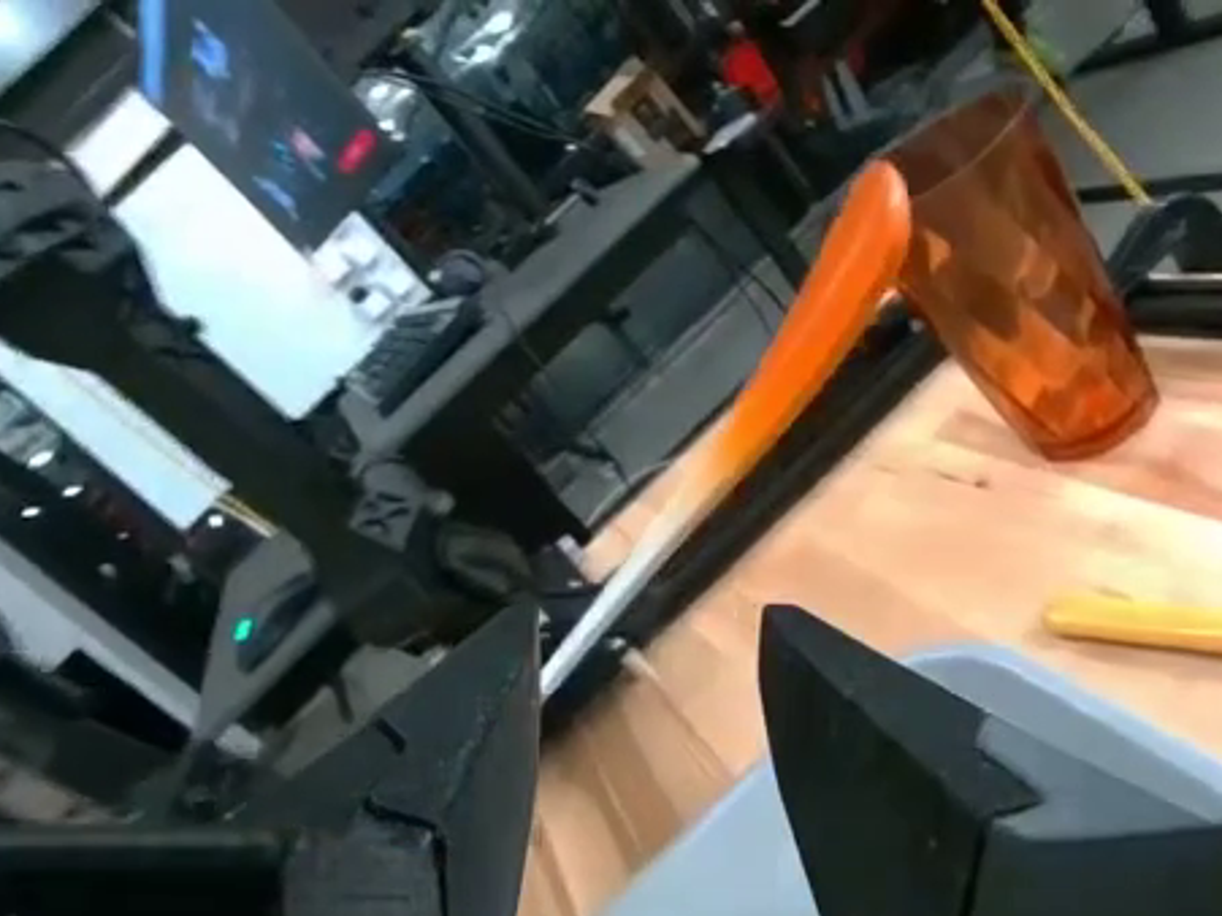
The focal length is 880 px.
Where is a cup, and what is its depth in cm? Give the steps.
Pixel: (1003, 283)
Edge pixels: (935, 116), (1079, 455)
Apparent span = √((1079 − 935)² + (455 − 116)²) = 368 px
Physical span ≈ 17.1 cm
Depth = focal length × physical span / apparent span = 880 × 17.1 / 368 = 40.9 cm
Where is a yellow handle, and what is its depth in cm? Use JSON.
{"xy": [1093, 619], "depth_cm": 33.8}
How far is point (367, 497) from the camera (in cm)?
49.7
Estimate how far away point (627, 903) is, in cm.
37.4
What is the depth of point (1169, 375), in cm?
41.3
